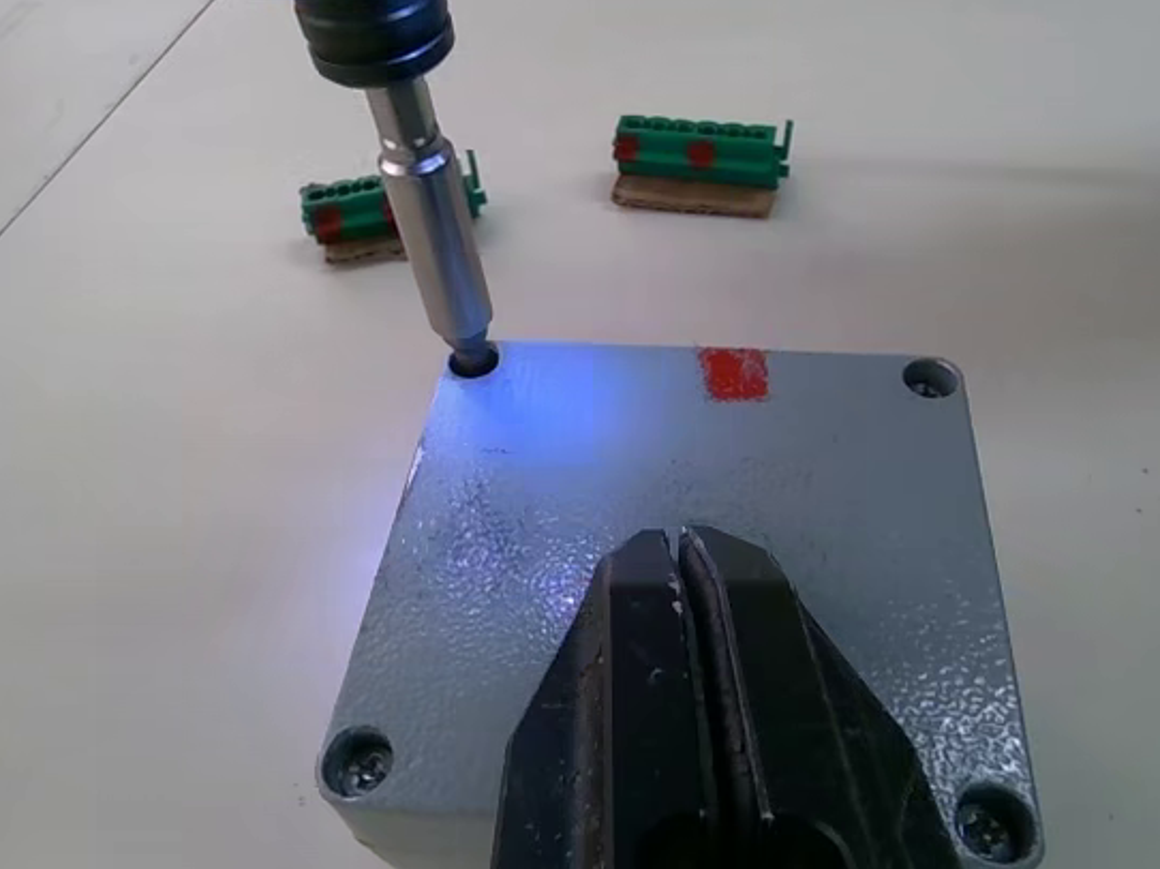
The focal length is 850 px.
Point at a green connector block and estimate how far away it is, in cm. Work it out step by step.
Pixel: (662, 148)
Endpoints: (614, 149), (786, 155)
Span in pixels = √((786 - 614)² + (155 - 149)²) = 172 px
Real span ≈ 4.6 cm
Distance from the camera = focal length × real span / span in pixels = 850 × 4.6 / 172 = 22.7 cm
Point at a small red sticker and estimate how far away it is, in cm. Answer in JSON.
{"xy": [733, 373], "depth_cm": 12.4}
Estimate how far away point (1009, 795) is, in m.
0.087
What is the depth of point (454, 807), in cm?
8.8
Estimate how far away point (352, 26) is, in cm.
8.5
